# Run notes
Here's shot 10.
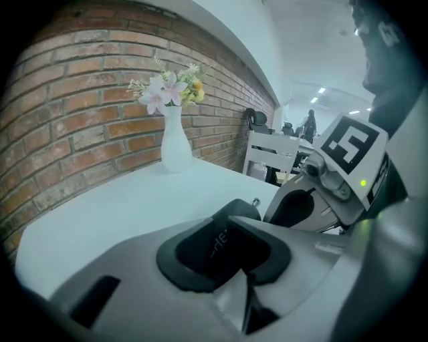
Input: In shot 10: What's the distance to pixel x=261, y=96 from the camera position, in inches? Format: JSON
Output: {"answer_in": 45.2}
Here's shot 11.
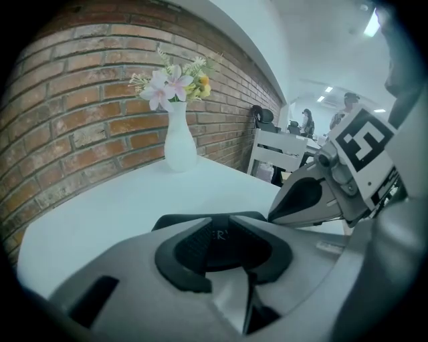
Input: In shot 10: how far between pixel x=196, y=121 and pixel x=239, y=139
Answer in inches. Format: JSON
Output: {"answer_in": 21.9}
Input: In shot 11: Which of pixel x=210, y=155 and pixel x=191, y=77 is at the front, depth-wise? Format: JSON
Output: {"answer": "pixel x=191, y=77"}
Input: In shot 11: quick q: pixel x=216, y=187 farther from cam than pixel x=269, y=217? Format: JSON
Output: {"answer": true}
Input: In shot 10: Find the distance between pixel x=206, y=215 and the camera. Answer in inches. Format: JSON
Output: {"answer_in": 7.2}
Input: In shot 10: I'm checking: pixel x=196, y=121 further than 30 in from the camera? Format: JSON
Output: {"answer": false}
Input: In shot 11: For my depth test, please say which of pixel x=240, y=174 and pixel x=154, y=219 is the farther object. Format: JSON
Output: {"answer": "pixel x=240, y=174"}
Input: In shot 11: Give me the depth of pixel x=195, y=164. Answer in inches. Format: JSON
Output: {"answer_in": 13.4}
